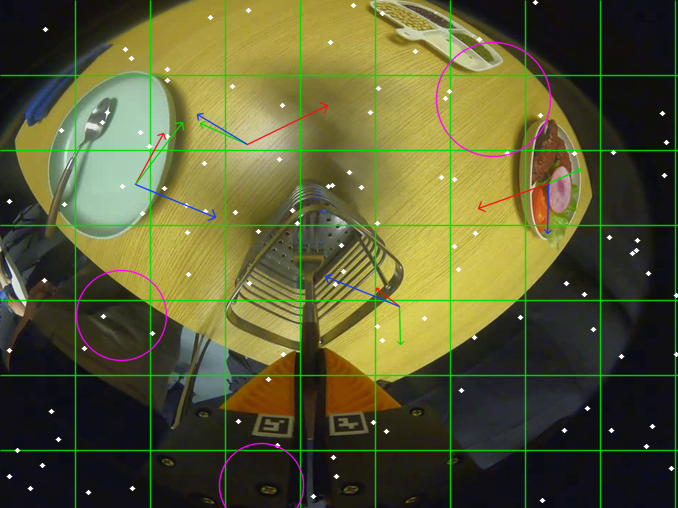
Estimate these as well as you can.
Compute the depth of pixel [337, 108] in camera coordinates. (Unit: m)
In this image, the depth of pixel [337, 108] is roughly 0.154 meters.
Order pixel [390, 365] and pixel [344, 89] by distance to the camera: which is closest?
Of pixel [390, 365] and pixel [344, 89], the lower depth value goes to pixel [344, 89].
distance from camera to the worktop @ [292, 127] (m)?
The worktop @ [292, 127] sits 0.157 meters from the camera.
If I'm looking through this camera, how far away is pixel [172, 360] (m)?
The distance between the lens and pixel [172, 360] is 0.325 meters.
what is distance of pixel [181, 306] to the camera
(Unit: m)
Pixel [181, 306] appears at a camera distance of 0.219 meters.
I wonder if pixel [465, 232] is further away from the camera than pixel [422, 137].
Yes.
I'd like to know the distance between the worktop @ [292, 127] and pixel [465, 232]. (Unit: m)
In the real scene, the worktop @ [292, 127] and pixel [465, 232] are separated by 0.219 meters, point to point.
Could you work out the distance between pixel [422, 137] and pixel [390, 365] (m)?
The actual distance between pixel [422, 137] and pixel [390, 365] is close to 0.399 meters.
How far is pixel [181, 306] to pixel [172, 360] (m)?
distance from pixel [181, 306] to pixel [172, 360] is roughly 0.260 meters
